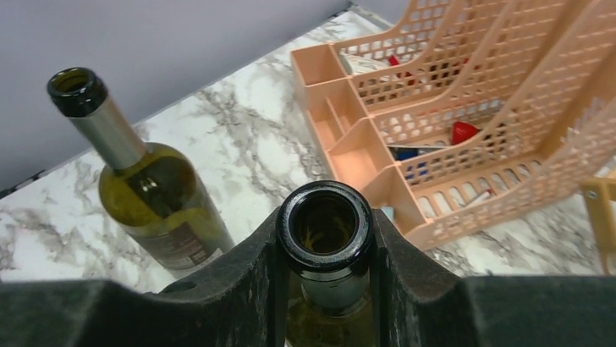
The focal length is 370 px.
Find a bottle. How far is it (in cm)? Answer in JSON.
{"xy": [155, 200], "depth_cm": 27.9}
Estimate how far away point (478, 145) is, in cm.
48.1
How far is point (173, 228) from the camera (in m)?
0.305
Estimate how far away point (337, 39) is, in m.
0.711
